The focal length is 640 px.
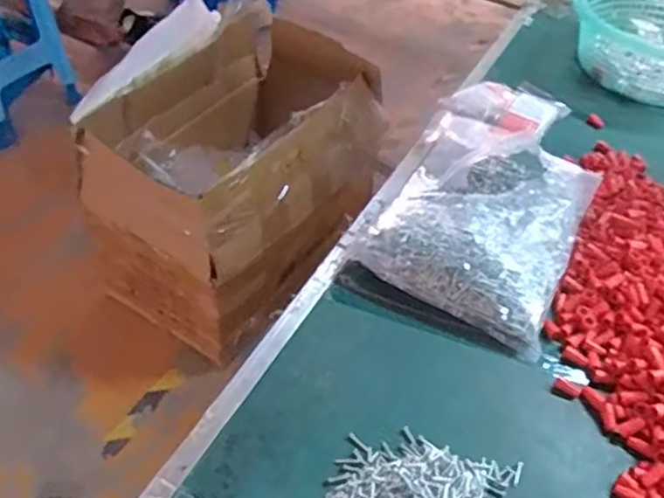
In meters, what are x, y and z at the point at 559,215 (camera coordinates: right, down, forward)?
(0.238, -0.035, 0.670)

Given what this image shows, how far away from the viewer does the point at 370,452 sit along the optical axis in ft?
1.71

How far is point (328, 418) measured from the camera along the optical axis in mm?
548

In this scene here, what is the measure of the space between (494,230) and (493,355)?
126mm

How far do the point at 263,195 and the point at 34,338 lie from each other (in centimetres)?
67.5

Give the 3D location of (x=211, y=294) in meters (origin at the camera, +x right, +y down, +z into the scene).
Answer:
(-0.238, 0.091, 1.266)

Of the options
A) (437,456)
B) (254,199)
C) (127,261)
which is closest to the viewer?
(437,456)

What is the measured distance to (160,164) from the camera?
1.47 meters

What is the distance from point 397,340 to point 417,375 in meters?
0.04

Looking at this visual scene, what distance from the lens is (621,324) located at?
614 millimetres

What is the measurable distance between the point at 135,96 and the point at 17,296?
0.58 m

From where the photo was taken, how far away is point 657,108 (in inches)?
36.38

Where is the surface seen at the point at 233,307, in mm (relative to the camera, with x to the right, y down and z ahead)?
(-203, 120, 1321)

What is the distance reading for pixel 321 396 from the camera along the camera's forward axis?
56.6 cm

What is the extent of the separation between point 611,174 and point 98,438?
3.573 ft

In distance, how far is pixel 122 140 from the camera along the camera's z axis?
1.40 metres

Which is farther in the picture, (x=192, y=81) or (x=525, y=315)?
(x=192, y=81)

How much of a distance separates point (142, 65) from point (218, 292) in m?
0.52

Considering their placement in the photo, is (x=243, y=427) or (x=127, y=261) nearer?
(x=243, y=427)

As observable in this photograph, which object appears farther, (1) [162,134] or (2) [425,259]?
(1) [162,134]

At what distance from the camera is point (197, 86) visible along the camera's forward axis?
5.068ft

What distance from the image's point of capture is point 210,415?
1.770 feet

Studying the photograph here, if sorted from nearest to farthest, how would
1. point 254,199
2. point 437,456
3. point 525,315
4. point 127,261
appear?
point 437,456 < point 525,315 < point 254,199 < point 127,261
